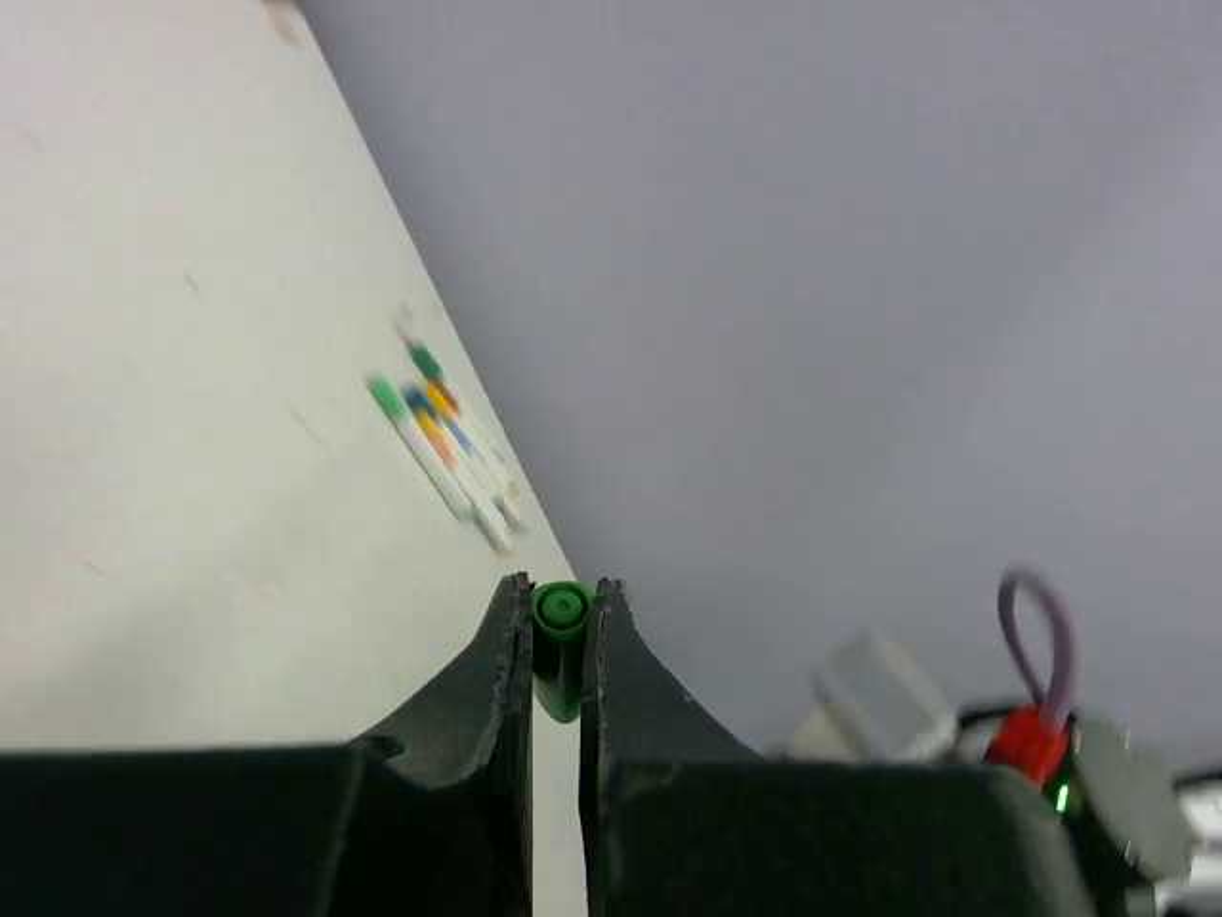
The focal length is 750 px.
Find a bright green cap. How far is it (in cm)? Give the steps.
Position in the image: (384, 392)
Edge pixels: (371, 374), (402, 418)
Size in pixels = √((402 - 371)² + (418 - 374)²) = 54 px
True size ≈ 3.5 cm
Depth = focal length × true size / size in pixels = 750 × 3.5 / 54 = 48.6 cm
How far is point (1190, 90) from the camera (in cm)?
55.1
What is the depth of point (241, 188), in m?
0.432
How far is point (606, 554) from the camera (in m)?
0.770
